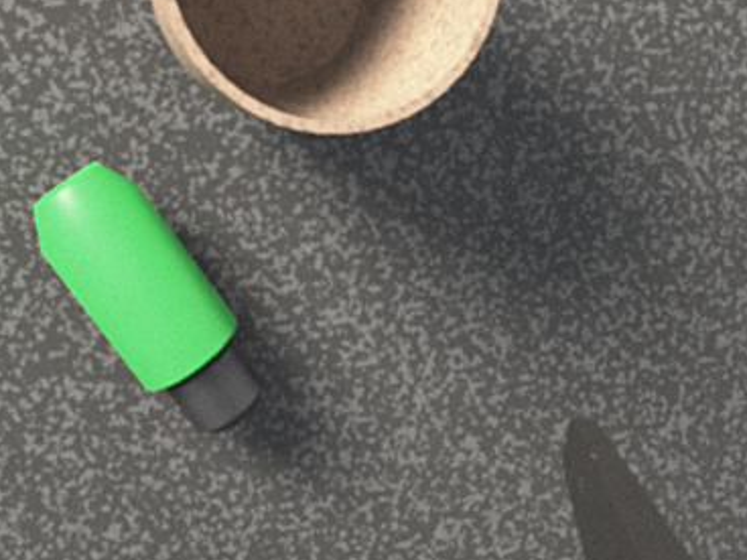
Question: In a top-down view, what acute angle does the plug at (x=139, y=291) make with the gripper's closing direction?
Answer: 55 degrees

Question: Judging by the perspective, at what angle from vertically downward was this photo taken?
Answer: 21 degrees

